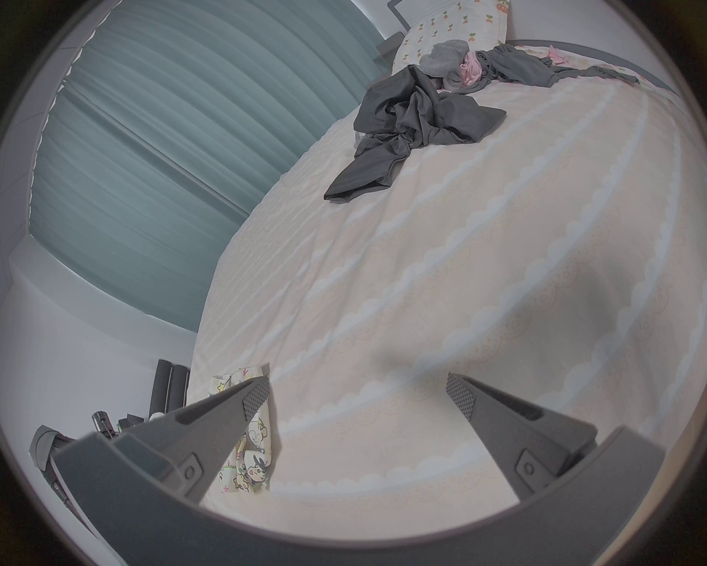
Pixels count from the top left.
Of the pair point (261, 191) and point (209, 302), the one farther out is point (261, 191).
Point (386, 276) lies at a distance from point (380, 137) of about 29.9 cm.
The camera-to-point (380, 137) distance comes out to 31.6 cm.
